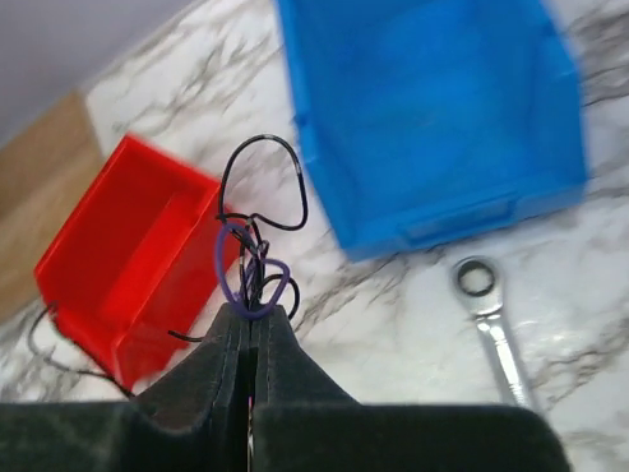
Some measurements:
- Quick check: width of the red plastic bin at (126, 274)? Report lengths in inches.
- The red plastic bin at (126, 274) has a width of 5.1 in.
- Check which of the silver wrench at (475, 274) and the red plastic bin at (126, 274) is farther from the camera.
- Of the silver wrench at (475, 274) and the red plastic bin at (126, 274), the more remote from the camera is the red plastic bin.
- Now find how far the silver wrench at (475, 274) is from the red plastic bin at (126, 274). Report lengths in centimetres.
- Going straight from the red plastic bin at (126, 274) to the silver wrench at (475, 274) covers 30.1 cm.
